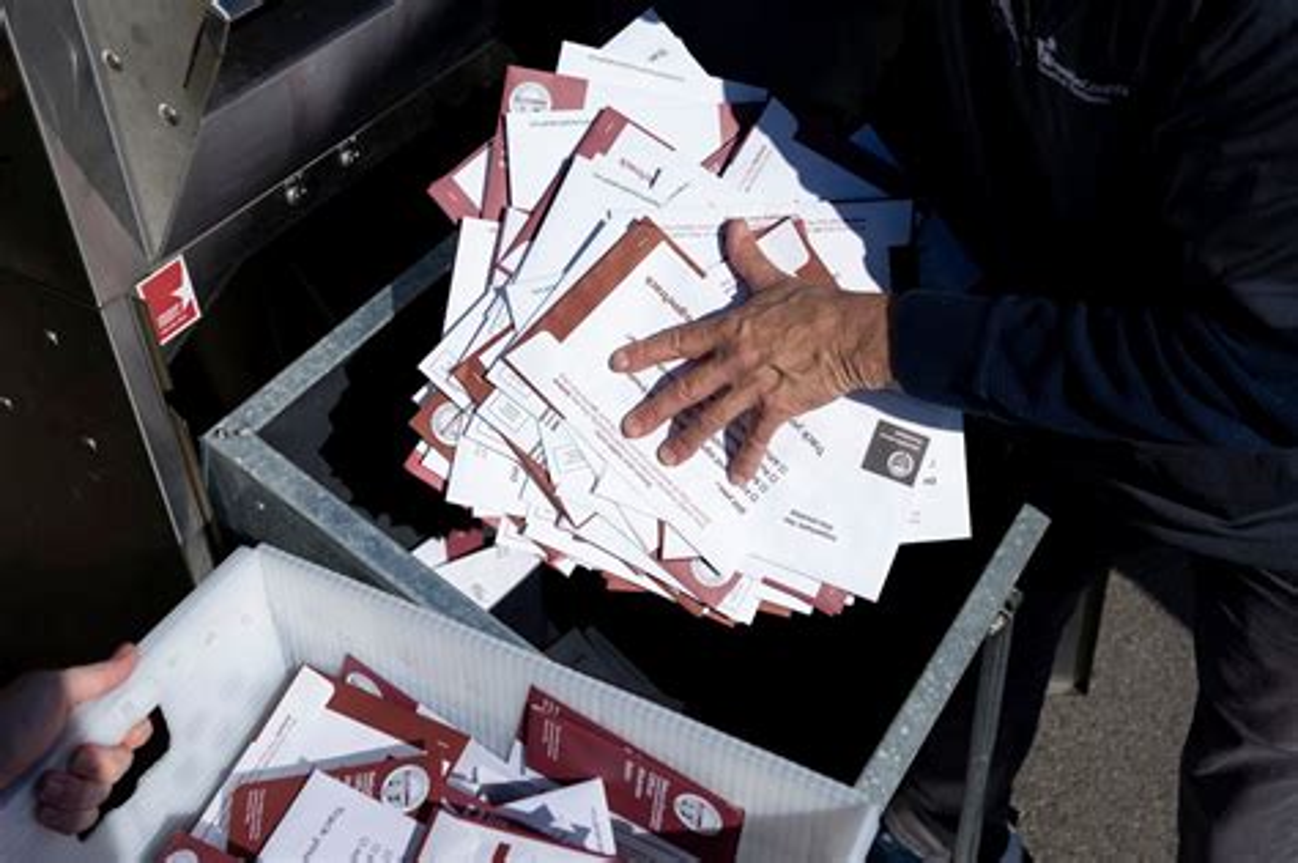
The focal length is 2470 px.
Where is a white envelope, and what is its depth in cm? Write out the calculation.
Position in the image: (297, 746)
Endpoints: (195, 828), (346, 716)
Size in the image = √((346 - 195)² + (828 - 716)²) = 188 px
Physical size ≈ 11.8 cm
Depth = focal length × physical size / size in the image = 2470 × 11.8 / 188 = 155.0 cm
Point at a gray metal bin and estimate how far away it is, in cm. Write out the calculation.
Position in the image: (376, 549)
Endpoints: (220, 426), (951, 689)
Size in the image = √((951 - 220)² + (689 - 426)²) = 777 px
Physical size ≈ 48.8 cm
Depth = focal length × physical size / size in the image = 2470 × 48.8 / 777 = 155.1 cm
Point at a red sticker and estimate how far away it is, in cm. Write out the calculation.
Position in the image: (171, 299)
Endpoints: (168, 264), (173, 338)
Size in the image = √((173 - 168)² + (338 - 264)²) = 74 px
Physical size ≈ 5.0 cm
Depth = focal length × physical size / size in the image = 2470 × 5.0 / 74 = 166.9 cm
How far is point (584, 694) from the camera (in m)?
1.478
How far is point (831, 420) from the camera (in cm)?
155.0
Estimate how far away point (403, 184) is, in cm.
186.1
